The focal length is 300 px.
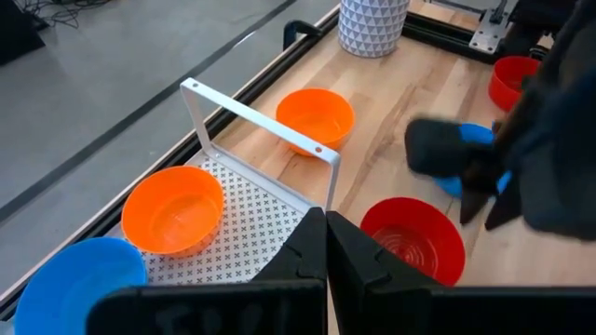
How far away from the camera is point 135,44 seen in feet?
7.21

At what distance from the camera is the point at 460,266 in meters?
0.33

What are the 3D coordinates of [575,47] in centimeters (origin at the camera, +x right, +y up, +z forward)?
(13.2, 5.8, 14.3)

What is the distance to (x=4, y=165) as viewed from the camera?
5.014ft

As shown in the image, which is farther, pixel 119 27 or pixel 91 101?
pixel 119 27

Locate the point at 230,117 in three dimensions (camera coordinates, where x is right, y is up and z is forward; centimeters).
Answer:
(-11.7, 8.7, 50.3)

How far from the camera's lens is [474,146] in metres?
0.25

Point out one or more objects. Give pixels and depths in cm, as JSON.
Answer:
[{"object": "perforated tray", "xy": [251, 218], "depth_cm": 40.1}]

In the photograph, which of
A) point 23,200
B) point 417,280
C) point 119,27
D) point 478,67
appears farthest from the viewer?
point 119,27

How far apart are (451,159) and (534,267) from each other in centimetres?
24.8

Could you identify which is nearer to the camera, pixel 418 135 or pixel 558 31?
pixel 418 135

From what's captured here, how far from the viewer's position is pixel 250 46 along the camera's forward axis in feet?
7.29

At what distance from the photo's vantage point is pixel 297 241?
7.8cm

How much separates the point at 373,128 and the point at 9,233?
5.385ft

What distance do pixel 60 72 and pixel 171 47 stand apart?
733 millimetres

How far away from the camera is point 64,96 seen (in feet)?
6.07

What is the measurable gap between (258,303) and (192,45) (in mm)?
2496

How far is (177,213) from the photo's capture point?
39.8 centimetres
